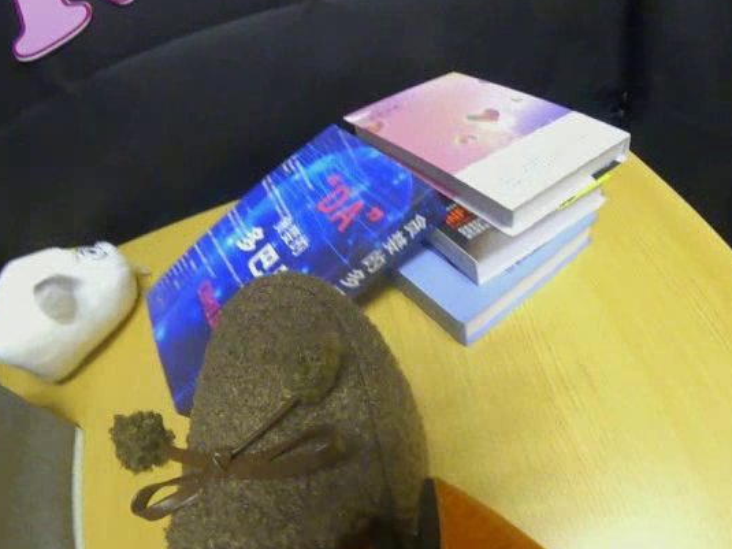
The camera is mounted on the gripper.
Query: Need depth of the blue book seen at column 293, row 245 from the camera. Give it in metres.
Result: approx. 0.351 metres
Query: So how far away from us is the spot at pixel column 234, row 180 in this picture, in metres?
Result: approx. 0.627 metres
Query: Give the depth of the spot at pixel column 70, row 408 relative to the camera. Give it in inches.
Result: approx. 15.2 inches
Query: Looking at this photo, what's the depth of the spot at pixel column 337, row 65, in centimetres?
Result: approx. 54.2 centimetres
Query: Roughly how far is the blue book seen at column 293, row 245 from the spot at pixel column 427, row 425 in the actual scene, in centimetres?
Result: approx. 18.6 centimetres
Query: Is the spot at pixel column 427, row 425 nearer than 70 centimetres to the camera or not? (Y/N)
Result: Y
